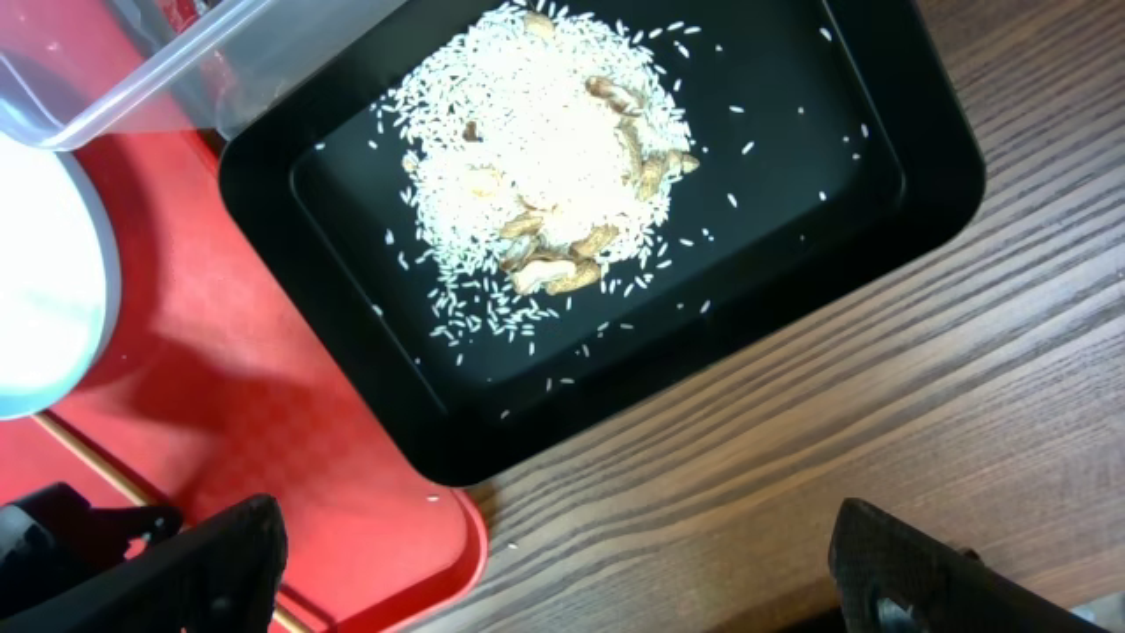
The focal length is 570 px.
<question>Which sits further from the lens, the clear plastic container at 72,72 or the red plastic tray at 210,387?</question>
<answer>the red plastic tray</answer>
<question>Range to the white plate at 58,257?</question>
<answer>approximately 29.8 cm</answer>
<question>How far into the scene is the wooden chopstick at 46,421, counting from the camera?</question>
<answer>approximately 33.3 cm</answer>
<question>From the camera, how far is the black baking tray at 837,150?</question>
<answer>approximately 24.9 cm</answer>
